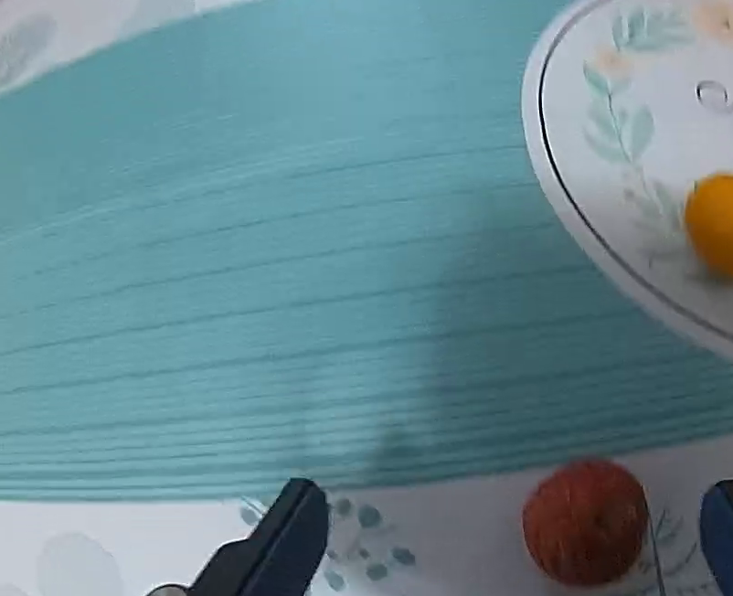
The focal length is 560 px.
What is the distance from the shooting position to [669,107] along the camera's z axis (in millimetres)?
188

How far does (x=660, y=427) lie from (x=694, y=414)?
1.2cm

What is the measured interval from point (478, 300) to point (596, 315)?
0.123 feet

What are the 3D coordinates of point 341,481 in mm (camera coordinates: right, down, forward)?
(-9, 54, 161)

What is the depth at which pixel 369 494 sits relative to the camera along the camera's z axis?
0.16 meters

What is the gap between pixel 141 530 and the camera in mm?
168

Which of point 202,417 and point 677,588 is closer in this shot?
point 677,588

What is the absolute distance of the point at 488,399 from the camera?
0.16 m

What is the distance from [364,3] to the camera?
239 mm

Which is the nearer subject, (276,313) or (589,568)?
(589,568)

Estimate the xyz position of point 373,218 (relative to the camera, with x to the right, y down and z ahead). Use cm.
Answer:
(0.2, -2.7, 19.2)

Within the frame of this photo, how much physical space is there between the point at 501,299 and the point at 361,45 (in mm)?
132

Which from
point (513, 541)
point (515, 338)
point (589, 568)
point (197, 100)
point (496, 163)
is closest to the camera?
point (589, 568)

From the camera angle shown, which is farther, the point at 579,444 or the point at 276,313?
the point at 276,313

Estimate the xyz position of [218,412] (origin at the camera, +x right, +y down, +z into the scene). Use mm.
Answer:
(-49, 36, 177)

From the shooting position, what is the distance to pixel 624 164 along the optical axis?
18.2 cm

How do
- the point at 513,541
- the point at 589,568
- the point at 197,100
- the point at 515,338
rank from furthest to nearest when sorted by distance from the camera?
the point at 197,100 > the point at 515,338 > the point at 513,541 > the point at 589,568

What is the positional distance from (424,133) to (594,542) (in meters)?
0.15

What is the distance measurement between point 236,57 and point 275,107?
4.5cm

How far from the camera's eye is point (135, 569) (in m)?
0.16

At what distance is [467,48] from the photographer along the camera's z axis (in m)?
0.22

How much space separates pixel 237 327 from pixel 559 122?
0.446 feet

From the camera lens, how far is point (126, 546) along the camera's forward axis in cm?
16.7
